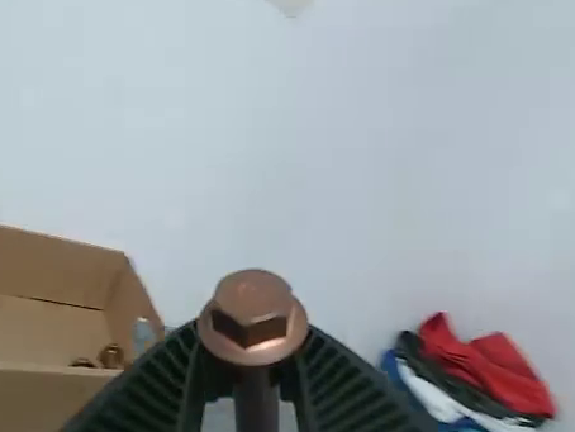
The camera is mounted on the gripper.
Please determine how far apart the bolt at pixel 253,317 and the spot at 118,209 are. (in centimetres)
46.2 centimetres.
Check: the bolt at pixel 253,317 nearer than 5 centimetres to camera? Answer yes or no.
No.
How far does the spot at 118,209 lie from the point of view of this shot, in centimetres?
54.7 centimetres.
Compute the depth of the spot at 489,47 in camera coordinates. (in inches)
25.6 inches.
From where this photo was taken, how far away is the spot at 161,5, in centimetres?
49.0 centimetres.
